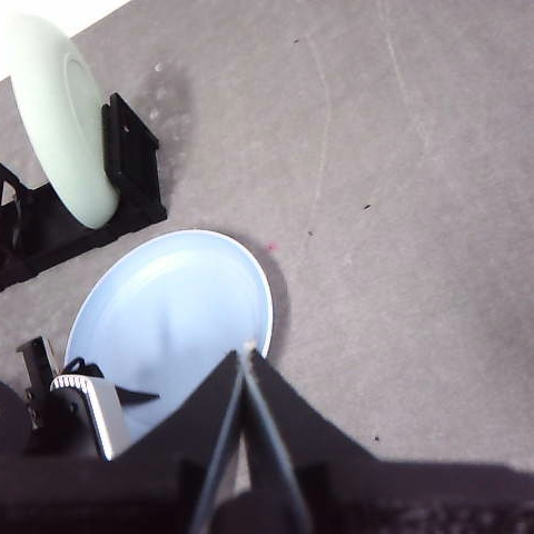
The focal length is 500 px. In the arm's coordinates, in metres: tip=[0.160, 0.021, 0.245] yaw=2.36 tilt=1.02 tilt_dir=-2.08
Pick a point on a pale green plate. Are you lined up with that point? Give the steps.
Pale green plate: pixel (59, 117)
Going straight down, the gripper lands at: (391, 502)
Gap right in the picture ≈ -0.189 m
Gap up in the picture ≈ 0.262 m
Picture right, in the arm's axes = (cos(yaw), sin(yaw)) = (cos(2.36), sin(2.36)) = (-0.710, 0.704)
Picture up, in the arm's axes = (-sin(yaw), cos(yaw)) = (-0.704, -0.710)
Move = gap right × picture right + gap up × picture up = -0.189 × (-0.710, 0.704) + 0.262 × (-0.704, -0.710) = (-0.050, -0.319) m
New position = tip + move = (0.160, 0.021) + (-0.050, -0.319) = (0.110, -0.298) m
Distance to move = √((-0.050)² + (-0.319)²) = 0.323 m
Lined up (within 0.02 m)? 0.323 ≥ 0.02, so no
